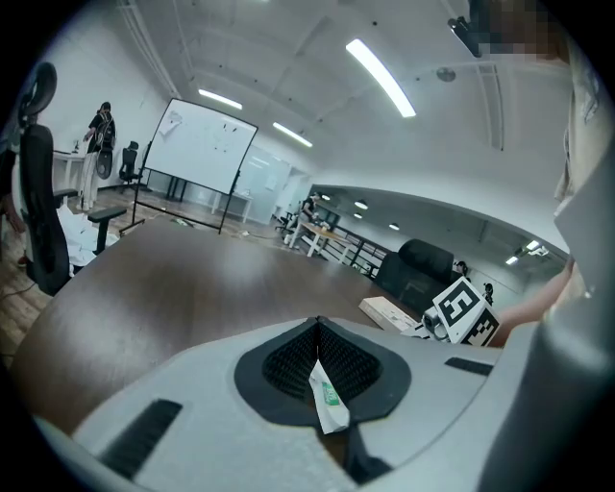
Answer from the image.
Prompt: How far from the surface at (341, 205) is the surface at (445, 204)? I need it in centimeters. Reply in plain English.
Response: Measured in 3D, the distance from the surface at (445, 204) to the surface at (341, 205) is 426.6 cm.

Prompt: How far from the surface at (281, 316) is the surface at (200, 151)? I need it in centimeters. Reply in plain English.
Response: Measured in 3D, the distance from the surface at (200, 151) to the surface at (281, 316) is 194.5 cm.

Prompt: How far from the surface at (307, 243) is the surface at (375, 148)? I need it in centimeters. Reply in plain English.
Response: Measured in 3D, the distance from the surface at (375, 148) to the surface at (307, 243) is 332.7 cm.

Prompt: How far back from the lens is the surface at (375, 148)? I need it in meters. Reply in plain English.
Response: The surface at (375, 148) lies at roughly 3.122 m from the camera.

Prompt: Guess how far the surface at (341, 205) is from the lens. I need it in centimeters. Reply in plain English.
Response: The range from the camera to the surface at (341, 205) is 587.8 cm.

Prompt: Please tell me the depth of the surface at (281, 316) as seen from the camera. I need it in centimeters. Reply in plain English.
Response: From the lens, the surface at (281, 316) is about 31.0 cm away.

